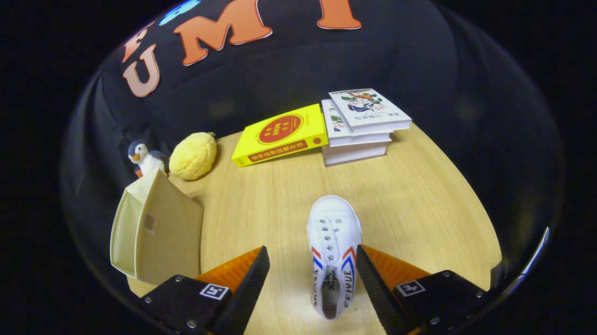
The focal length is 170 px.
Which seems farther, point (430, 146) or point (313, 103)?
point (313, 103)

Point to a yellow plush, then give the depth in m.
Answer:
(193, 155), 0.441 m

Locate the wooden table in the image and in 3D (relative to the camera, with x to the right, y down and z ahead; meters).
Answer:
[431, 205], at (0.262, 0.081, 0.260)

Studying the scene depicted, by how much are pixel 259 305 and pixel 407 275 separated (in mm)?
262

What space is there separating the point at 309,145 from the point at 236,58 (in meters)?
0.485

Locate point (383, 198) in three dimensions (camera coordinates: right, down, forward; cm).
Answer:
(16.7, 6.9, 30.8)

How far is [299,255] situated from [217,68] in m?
0.730

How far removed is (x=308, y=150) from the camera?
0.477 metres

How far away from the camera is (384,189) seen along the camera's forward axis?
32.4 cm

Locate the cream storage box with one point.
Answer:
[157, 230]

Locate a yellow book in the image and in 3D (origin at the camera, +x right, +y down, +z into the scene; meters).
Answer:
(280,134), at (-0.048, -0.102, 0.455)

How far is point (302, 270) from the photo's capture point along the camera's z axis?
235mm

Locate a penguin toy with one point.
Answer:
[145,158]

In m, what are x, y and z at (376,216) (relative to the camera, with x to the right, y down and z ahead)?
(0.142, 0.102, 0.280)

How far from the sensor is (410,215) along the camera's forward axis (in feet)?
0.853

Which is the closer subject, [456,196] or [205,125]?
[456,196]

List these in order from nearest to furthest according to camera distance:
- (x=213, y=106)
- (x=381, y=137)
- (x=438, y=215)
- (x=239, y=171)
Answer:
(x=438, y=215), (x=381, y=137), (x=239, y=171), (x=213, y=106)

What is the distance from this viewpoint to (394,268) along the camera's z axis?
8.5 cm

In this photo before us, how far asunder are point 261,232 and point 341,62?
2.148 ft

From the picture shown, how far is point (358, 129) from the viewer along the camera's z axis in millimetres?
354

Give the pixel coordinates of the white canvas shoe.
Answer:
(334, 246)

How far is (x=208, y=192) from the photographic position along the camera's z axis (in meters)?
0.442

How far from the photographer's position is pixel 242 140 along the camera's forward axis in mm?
519
